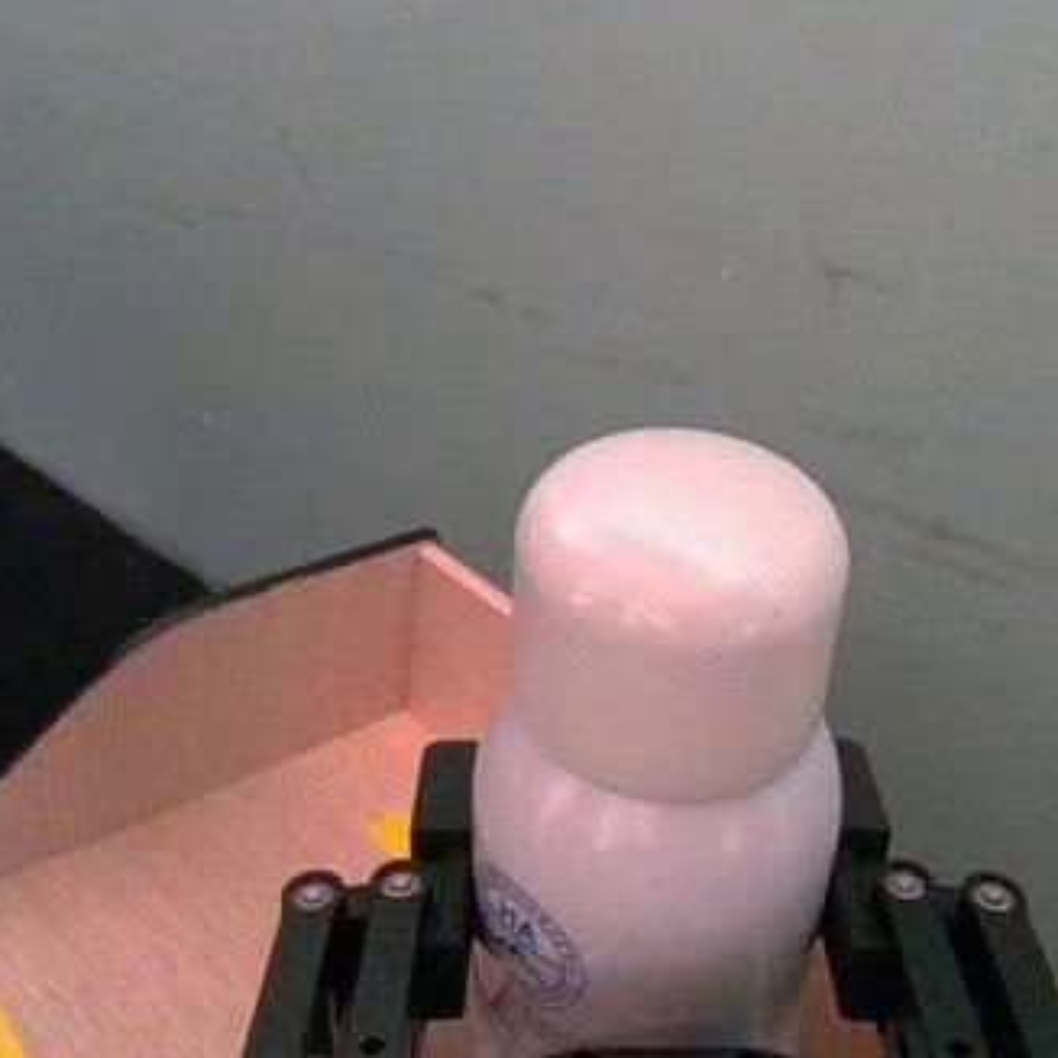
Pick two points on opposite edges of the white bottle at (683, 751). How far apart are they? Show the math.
True size ≈ 3.8 cm
Edges: (484, 746), (834, 755)
Size in pixels = √((834 - 484)² + (755 - 746)²) = 350 px
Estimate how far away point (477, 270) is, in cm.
41.7
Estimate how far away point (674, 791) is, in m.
0.13
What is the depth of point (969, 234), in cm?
30.7
